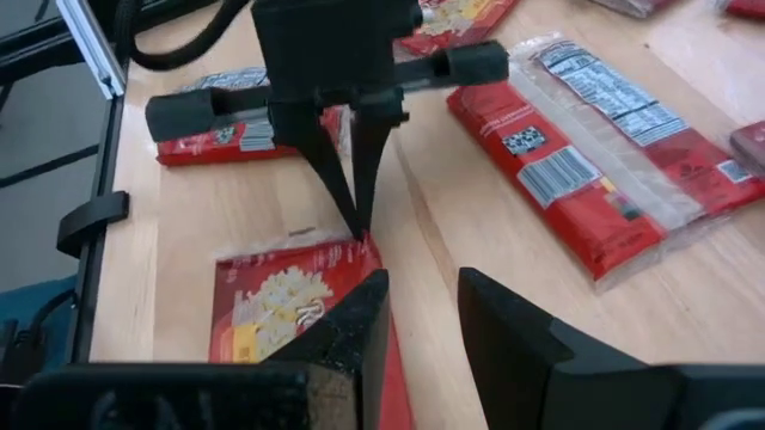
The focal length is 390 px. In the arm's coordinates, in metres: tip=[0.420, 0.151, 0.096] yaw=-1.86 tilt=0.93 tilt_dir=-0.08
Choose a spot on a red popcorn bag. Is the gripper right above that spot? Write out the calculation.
Red popcorn bag: at (282, 284)
Going straight down, the gripper lands at: (458, 354)
Offset right in the image ≈ -0.099 m
Offset up in the image ≈ 0.045 m
Image right, in the arm's axes = (cos(yaw), sin(yaw)) = (cos(-1.86), sin(-1.86)) = (-0.285, -0.958)
Image up, in the arm's axes = (-sin(yaw), cos(yaw)) = (0.958, -0.285)
Move = offset right · image right + offset up · image up = -0.099 · (-0.285, -0.958) + 0.045 · (0.958, -0.285) = (0.071, 0.082) m
Goal = tip + move = (0.420, 0.151) + (0.071, 0.082) = (0.491, 0.233) m
Length of the move = √(0.071² + 0.082²) = 0.108 m
Lined up (within 0.02 m)? 0.108 ≥ 0.02, so no
